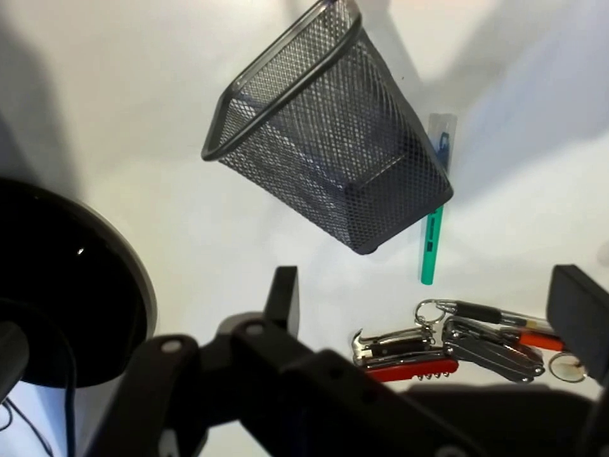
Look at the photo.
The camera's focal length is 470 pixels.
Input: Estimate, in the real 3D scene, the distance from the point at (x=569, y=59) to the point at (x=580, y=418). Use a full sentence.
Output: distance from the point at (x=569, y=59) to the point at (x=580, y=418) is roughly 25.8 centimetres
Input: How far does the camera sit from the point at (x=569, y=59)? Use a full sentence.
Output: The range from the camera to the point at (x=569, y=59) is 27.1 centimetres.
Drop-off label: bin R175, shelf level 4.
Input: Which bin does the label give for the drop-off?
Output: Bin R175.
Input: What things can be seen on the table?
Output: A penholder, pens, pocket multi-tools, key rings and a round black object.
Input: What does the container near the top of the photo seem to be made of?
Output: It seems to be made of dark metal mesh.
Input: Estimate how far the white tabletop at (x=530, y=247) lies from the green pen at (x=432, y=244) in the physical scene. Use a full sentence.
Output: A string stretched from the green pen at (x=432, y=244) to the white tabletop at (x=530, y=247) would measure 7.5 centimetres.
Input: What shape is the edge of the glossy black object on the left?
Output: Curved, like part of a circle.
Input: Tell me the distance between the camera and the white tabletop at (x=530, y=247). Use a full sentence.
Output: The picture puts the white tabletop at (x=530, y=247) at a depth of 33.9 centimetres.
